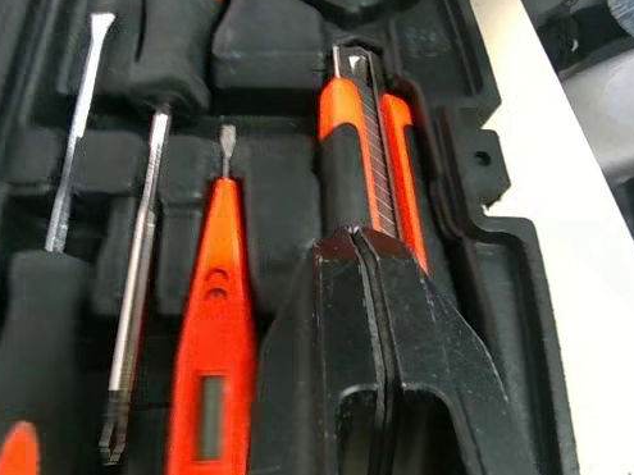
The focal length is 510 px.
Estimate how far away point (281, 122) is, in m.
0.16
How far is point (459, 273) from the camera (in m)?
0.13
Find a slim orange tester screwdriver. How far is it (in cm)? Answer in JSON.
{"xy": [210, 357], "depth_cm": 11.1}
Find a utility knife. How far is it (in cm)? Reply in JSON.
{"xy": [363, 154], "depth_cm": 13.6}
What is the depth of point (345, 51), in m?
0.16
